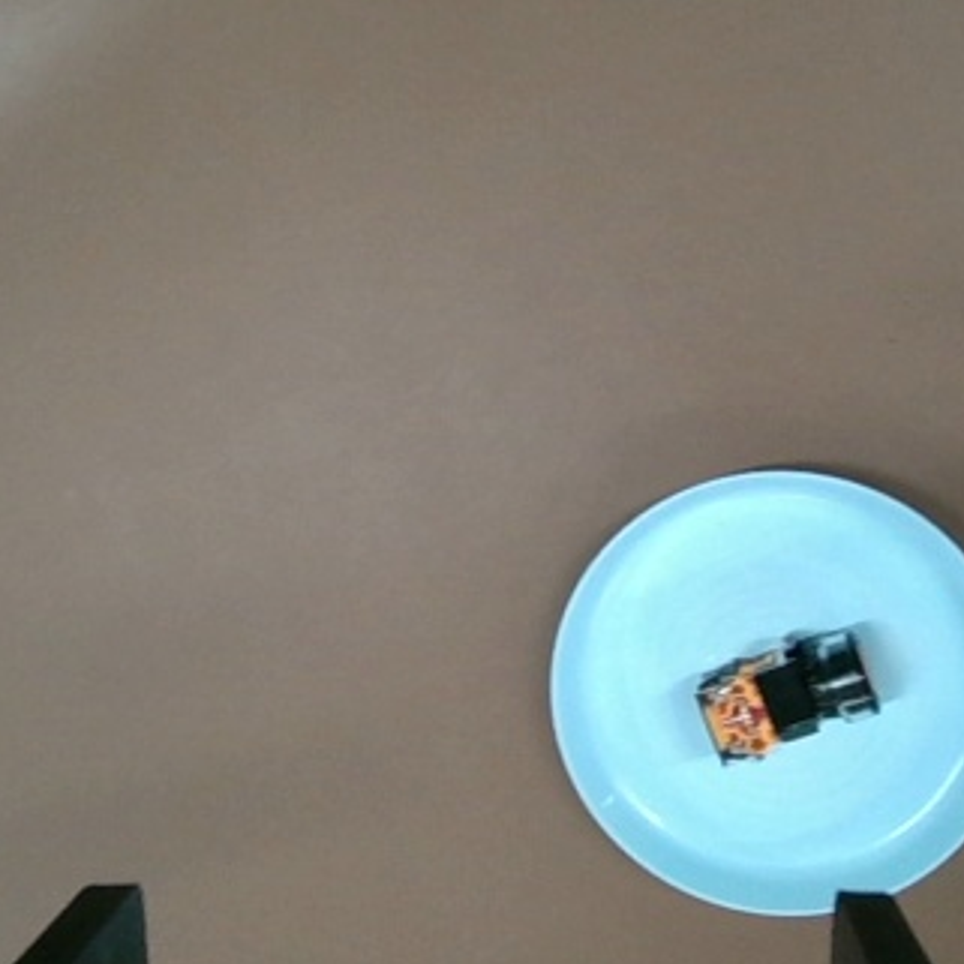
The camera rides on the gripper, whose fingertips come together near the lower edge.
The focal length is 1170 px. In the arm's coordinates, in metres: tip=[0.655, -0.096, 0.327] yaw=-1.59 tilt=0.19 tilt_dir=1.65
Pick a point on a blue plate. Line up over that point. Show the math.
Blue plate: at (749, 560)
Where the gripper would land: (681, 581)
Offset right in the picture ≈ 0.028 m
Offset up in the picture ≈ 0.010 m
Picture right, in the arm's axes = (cos(yaw), sin(yaw)) = (cos(-1.59), sin(-1.59)) = (-0.019, -1.000)
Picture up, in the arm's axes = (-sin(yaw), cos(yaw)) = (1.000, -0.019)
Move = offset right · picture right + offset up · picture up = 0.028 · (-0.019, -1.000) + 0.010 · (1.000, -0.019) = (0.009, -0.028) m
New position = tip + move = (0.655, -0.096) + (0.009, -0.028) = (0.664, -0.124) m
Distance to move = √(0.009² + (-0.028)²) = 0.029 m
Already lined up (within 0.02 m)? 0.029 ≥ 0.02, so no
